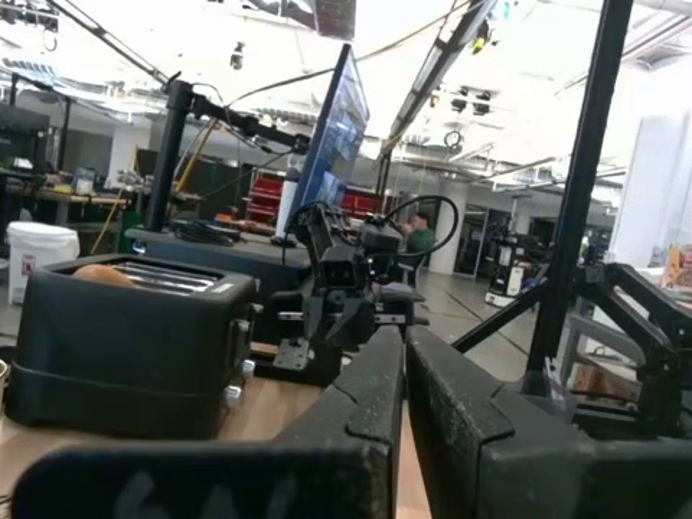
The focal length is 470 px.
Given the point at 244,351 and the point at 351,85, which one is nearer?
the point at 244,351

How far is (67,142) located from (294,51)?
2604 mm

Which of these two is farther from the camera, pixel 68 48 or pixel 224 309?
pixel 68 48

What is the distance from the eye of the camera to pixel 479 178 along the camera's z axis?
5.192 metres

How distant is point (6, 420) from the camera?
49.9 cm

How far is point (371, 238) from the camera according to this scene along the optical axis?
0.642m

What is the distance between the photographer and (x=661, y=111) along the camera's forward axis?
3430mm

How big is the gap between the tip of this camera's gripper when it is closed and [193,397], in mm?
452

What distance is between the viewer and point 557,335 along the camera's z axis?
0.757 m

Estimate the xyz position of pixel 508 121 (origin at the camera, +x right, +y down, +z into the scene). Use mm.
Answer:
(1745, -1480, 4965)

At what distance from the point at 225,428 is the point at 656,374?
71.1 centimetres

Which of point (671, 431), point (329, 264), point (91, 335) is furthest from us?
point (671, 431)

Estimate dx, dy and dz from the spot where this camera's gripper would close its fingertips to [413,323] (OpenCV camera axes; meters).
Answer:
(0.069, 0.059, 0.462)

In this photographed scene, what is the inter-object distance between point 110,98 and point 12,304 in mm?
2637

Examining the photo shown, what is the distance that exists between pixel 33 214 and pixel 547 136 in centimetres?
500.1

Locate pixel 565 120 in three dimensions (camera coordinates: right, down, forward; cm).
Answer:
(234.6, -148.4, 489.4)

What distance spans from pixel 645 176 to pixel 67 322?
398.1 centimetres

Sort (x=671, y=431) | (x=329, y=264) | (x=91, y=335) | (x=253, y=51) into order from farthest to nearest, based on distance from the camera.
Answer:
(x=253, y=51)
(x=671, y=431)
(x=329, y=264)
(x=91, y=335)

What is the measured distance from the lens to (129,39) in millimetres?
4777

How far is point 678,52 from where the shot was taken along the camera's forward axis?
11.813 ft

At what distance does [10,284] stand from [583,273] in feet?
12.898

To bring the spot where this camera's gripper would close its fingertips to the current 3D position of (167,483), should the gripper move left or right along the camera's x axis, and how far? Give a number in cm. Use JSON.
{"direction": "left", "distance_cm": 2.8}

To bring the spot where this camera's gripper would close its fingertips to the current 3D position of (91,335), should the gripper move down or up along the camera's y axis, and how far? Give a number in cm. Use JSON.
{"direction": "down", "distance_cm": 5.8}

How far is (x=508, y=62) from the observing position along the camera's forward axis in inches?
179.38

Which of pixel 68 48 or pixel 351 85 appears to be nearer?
pixel 351 85

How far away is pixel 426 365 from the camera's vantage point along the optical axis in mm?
84

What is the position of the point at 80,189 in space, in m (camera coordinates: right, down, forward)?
(-2.371, -0.624, 4.228)
